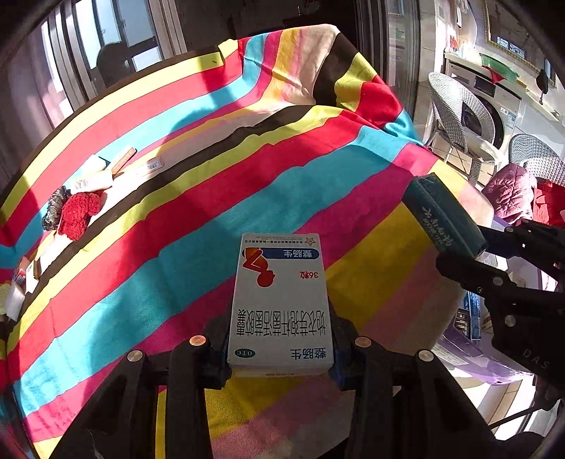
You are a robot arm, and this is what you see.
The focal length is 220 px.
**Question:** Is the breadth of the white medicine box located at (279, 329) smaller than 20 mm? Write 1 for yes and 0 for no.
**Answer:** 0

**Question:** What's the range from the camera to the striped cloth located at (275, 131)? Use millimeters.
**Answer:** 283 mm from the camera.

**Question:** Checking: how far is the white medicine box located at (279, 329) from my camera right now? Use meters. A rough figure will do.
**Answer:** About 0.08 m from the camera.

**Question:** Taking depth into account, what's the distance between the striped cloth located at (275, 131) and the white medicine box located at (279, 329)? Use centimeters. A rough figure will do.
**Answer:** About 28 cm, straight-line.

